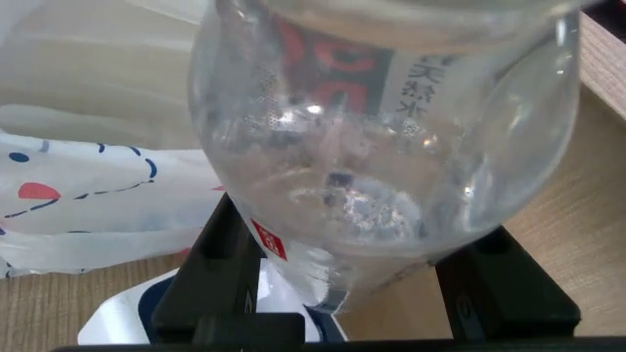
How far is the scanner at (128, 313) from me, looking through this camera?
The depth is 138mm.
Report the point-to-point distance between pixel (567, 180) and the scanner at (128, 313).
Somewhere around 342mm.
Determine whether pixel (201, 208) is located at a distance greater than 300mm from the camera.
Nope.
Is pixel (90, 16) more remote from the camera than pixel (567, 180)?
Nope.
